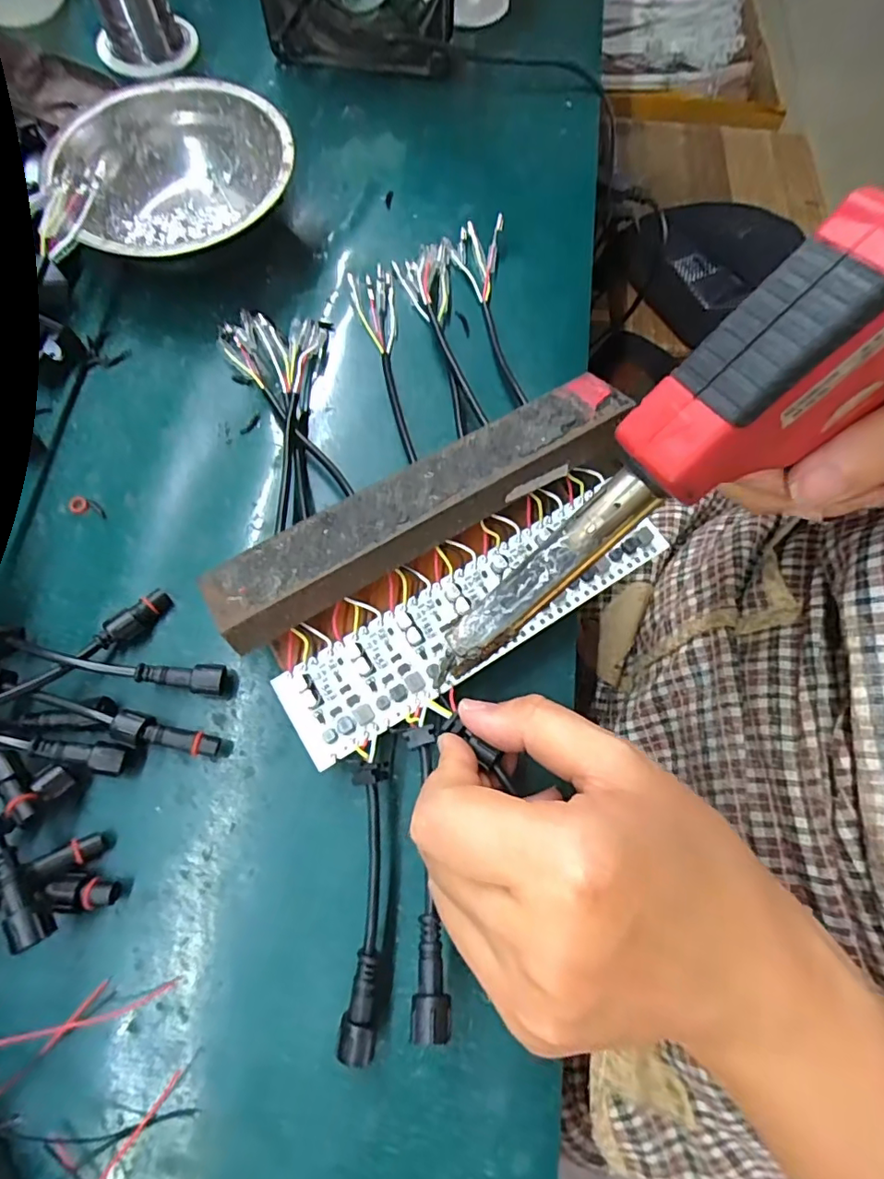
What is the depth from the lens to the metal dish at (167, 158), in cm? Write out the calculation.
Edge pixels: (40, 167), (294, 167)
True size across the view: about 14.1 cm
Size in pixels = 294 - 40 = 254 px
Focal length: about 540 px
Distance from the camera = focal length * true size / size in pixels = 540 * 14.1 / 254 = 30.0 cm
